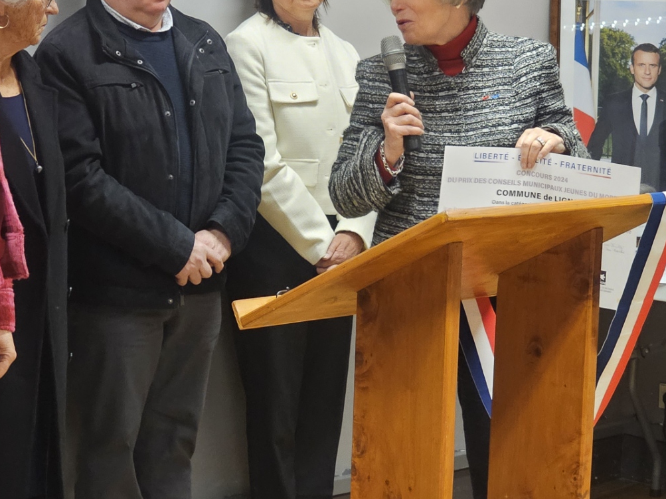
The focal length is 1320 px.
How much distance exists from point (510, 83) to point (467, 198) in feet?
1.45

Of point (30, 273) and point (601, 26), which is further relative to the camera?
point (601, 26)

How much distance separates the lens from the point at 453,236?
5.32ft

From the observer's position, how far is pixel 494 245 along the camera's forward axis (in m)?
1.77

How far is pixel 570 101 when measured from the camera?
4.08 meters

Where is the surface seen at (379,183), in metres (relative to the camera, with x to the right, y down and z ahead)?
(0.09, -0.13, 2.57)

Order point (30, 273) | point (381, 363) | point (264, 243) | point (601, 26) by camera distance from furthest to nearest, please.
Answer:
1. point (601, 26)
2. point (264, 243)
3. point (30, 273)
4. point (381, 363)

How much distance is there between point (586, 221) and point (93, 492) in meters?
1.58

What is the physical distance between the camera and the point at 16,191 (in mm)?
2659

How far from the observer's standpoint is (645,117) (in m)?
4.09

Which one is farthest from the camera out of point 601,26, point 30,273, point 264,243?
point 601,26

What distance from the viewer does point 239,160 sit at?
3.10 m

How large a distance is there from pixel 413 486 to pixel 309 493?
1.72 meters

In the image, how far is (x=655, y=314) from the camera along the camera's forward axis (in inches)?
170

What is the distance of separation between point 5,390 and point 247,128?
86 cm

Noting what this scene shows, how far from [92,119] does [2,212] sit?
19.6 inches

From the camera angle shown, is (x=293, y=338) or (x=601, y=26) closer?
(x=293, y=338)

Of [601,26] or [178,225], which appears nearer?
[178,225]

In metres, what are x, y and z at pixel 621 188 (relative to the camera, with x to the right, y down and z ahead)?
(0.48, -0.10, 2.20)

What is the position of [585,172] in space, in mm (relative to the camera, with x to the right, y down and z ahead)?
(426, -130, 2228)

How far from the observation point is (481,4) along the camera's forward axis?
2643mm

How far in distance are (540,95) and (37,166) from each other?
1.04 m

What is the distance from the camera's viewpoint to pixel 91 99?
2.90 meters
